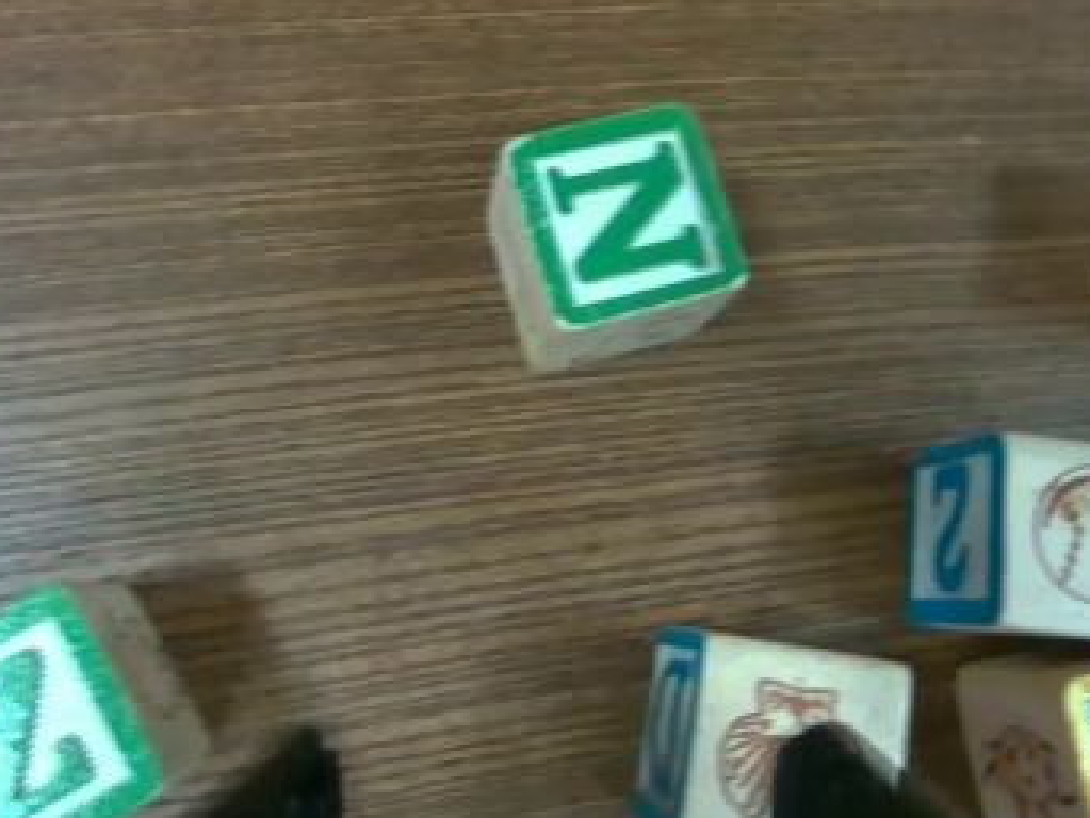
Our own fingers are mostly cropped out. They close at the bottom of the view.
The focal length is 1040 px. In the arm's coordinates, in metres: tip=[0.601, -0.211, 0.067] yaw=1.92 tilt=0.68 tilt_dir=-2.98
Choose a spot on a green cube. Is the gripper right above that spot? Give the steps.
Green cube: at (20, 733)
Where the gripper would land: (501, 713)
Error right in the picture: about -0.065 m
Error up in the picture: about 0.000 m
Picture right, in the arm's axes = (cos(yaw), sin(yaw)) = (cos(1.92), sin(1.92)) = (-0.342, 0.940)
Picture up, in the arm's axes = (-sin(yaw), cos(yaw)) = (-0.940, -0.342)
Move = error right * picture right + error up * picture up = -0.065 * (-0.342, 0.940) + 0.000 * (-0.940, -0.342) = (0.022, -0.061) m
Target = tip + move = (0.601, -0.211) + (0.022, -0.061) = (0.623, -0.272) m
Length of the move = sqrt(0.022^2 + (-0.061)^2) = 0.065 m
Lined up (within 0.02 m)? 0.065 >= 0.02, so no
